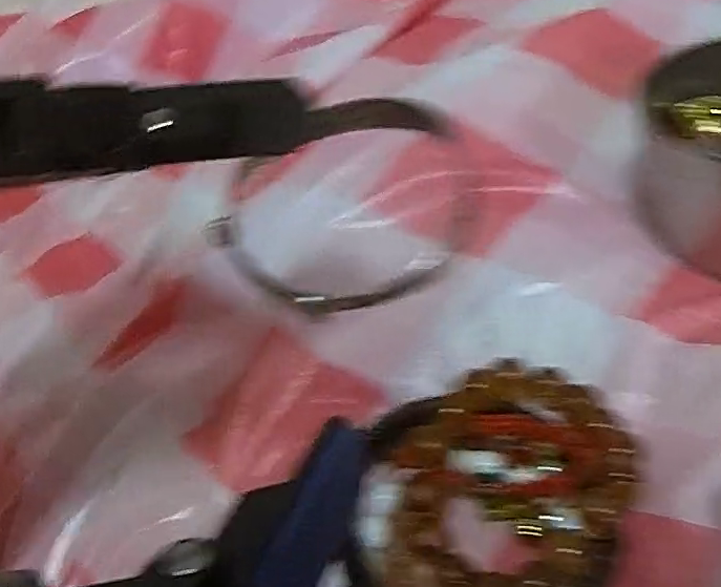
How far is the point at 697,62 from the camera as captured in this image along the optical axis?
21.0 centimetres

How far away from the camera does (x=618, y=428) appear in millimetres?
159

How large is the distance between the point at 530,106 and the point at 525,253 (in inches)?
3.12

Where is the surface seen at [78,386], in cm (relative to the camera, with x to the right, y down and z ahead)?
(-12.9, 4.1, 26.9)

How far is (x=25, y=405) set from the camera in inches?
10.60

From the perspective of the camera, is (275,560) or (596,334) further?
(596,334)

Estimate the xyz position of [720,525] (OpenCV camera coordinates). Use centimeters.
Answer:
(8.1, 5.7, 12.8)

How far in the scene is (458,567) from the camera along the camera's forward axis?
6.00 inches

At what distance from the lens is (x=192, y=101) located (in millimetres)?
144

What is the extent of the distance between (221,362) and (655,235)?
0.16 meters

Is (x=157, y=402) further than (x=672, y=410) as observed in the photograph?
Yes

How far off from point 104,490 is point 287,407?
0.260 ft

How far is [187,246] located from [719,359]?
242mm

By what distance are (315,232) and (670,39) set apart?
0.648 feet

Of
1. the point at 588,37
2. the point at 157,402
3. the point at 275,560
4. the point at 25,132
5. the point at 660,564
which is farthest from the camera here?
the point at 588,37

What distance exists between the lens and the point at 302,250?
9.79 inches

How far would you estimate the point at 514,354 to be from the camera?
7.39 inches

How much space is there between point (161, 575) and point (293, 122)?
11.1cm

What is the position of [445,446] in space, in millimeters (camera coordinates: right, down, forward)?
(22, 41, 168)

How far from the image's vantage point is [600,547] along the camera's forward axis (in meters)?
0.14

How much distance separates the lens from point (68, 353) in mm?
292

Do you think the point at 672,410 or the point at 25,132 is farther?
the point at 672,410

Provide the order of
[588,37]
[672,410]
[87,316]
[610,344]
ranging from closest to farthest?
1. [672,410]
2. [610,344]
3. [588,37]
4. [87,316]
